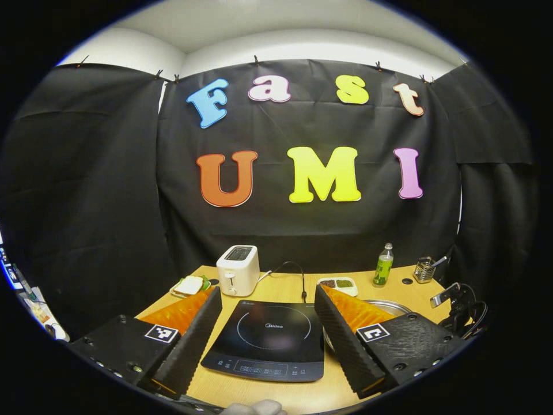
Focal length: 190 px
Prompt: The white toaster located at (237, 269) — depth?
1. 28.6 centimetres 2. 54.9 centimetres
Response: 2

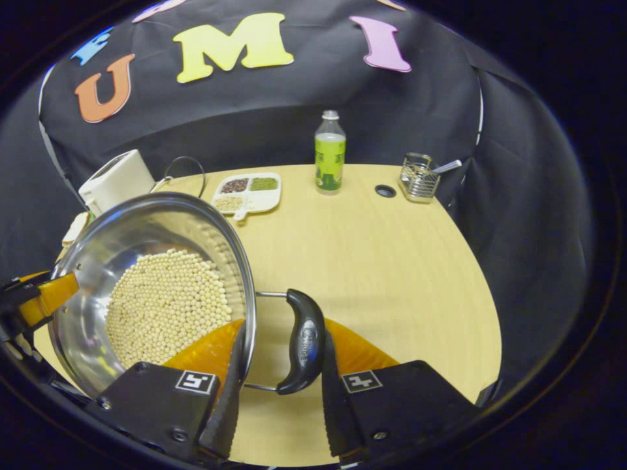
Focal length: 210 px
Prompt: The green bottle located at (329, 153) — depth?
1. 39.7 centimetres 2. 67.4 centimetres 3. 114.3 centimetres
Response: 1

